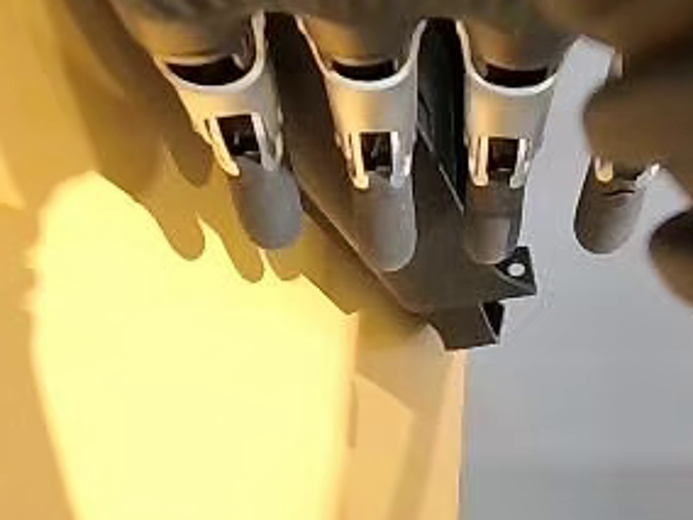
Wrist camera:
Operator: distance from camera to the spot at pixel [318, 45]? (Unit: millimeters) Reply in plain English.
Robot: About 127 millimetres from the camera.
Operator: what depth is the spot at pixel [1, 91] at
(Unit: millimeters) Reply in plain English.
Robot: It's about 129 millimetres away.
Operator: Quick check: how far is the spot at pixel [318, 45] from the spot at pixel [1, 91]? (Unit: millimeters) Reply in plain English.
Robot: Looks like 49 millimetres.
Operator: Let me know the depth of the spot at pixel [311, 8]. (Unit: millimeters) Reply in plain English.
Robot: About 98 millimetres from the camera.
Operator: Straight-line distance, the spot at pixel [311, 8] to the spot at pixel [18, 281]? (Unit: millimeters) Reply in plain English.
Robot: 66 millimetres or so.
Operator: Is it the case that the spot at pixel [555, 40] is closer to the camera than the spot at pixel [608, 101]? Answer yes or no.
Robot: No.
Operator: Where along the depth axis is the spot at pixel [245, 62], counting from the camera? (Unit: millimeters) Reply in plain English.
Robot: Maybe 128 millimetres.
Operator: Compute the depth of the spot at pixel [18, 281] in camera coordinates. (Unit: millimeters) Reply in plain English.
Robot: Around 128 millimetres.
